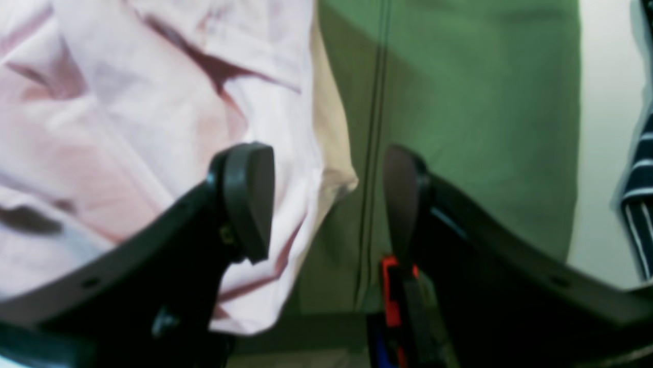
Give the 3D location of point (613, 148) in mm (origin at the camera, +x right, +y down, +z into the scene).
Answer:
(258, -32, 247)

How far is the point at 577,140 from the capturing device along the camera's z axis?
24.1cm

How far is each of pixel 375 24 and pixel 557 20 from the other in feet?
0.519

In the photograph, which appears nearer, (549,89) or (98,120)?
(98,120)

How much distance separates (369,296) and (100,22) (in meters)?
0.251

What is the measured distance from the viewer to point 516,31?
23.0cm

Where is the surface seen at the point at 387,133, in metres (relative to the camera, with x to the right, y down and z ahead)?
(0.047, -0.039, 0.218)

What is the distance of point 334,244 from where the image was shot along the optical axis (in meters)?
0.216

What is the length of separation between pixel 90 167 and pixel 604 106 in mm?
404

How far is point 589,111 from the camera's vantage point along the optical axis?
0.796 ft

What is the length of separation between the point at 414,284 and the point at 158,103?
8.21 inches

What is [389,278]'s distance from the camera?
0.709 feet

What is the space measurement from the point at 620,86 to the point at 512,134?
12.0cm

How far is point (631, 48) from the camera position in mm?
248

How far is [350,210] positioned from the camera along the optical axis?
21.8cm

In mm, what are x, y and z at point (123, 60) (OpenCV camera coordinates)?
(-118, -71, 162)

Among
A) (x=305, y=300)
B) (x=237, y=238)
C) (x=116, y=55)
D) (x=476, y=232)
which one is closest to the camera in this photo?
(x=476, y=232)

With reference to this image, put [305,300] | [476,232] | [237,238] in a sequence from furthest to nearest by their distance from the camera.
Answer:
[305,300] > [237,238] > [476,232]

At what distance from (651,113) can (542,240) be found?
162mm

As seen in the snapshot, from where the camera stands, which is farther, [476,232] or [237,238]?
[237,238]

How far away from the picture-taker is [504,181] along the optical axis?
0.232 m

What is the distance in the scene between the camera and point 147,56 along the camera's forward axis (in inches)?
6.54

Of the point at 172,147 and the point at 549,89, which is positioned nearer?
the point at 172,147
